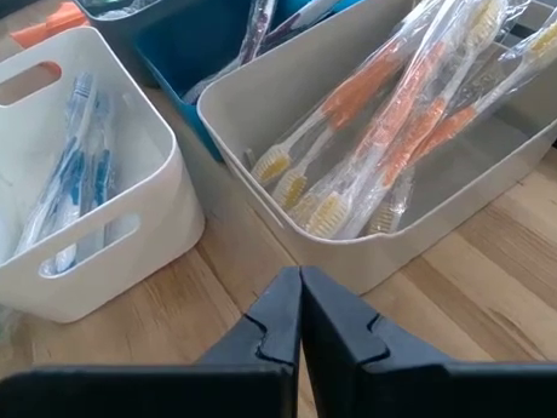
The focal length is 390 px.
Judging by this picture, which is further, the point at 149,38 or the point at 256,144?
the point at 149,38

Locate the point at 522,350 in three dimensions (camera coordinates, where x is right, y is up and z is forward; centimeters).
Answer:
(12.2, -7.1, 19.8)

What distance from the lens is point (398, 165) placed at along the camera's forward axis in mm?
217

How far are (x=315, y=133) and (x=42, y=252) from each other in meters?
0.172

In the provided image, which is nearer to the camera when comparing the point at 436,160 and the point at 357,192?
the point at 357,192

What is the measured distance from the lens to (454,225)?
0.236 m

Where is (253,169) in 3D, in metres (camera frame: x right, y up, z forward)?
(-0.017, 0.028, 0.272)

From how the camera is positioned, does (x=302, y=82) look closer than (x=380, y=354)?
No

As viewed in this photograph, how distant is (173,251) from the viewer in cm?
25.2

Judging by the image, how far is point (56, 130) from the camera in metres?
0.335

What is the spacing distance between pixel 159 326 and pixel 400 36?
0.227 m

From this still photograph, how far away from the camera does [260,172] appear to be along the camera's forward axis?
0.854 ft

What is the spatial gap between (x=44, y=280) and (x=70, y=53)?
0.652ft

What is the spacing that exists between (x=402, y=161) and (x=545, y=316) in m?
0.109

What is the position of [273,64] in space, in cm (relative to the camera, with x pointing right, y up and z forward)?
(-0.4, 9.0, 24.5)

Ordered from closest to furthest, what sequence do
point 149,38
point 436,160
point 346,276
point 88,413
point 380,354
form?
point 88,413 < point 380,354 < point 346,276 < point 436,160 < point 149,38

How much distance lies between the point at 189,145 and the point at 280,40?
114 millimetres

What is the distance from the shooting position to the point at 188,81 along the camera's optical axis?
35.5cm

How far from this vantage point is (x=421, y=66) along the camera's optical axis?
0.215m

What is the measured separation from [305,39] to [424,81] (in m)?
0.079

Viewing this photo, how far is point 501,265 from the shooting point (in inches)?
8.83

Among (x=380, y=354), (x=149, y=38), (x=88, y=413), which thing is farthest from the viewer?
(x=149, y=38)

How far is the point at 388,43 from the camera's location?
23.9 centimetres
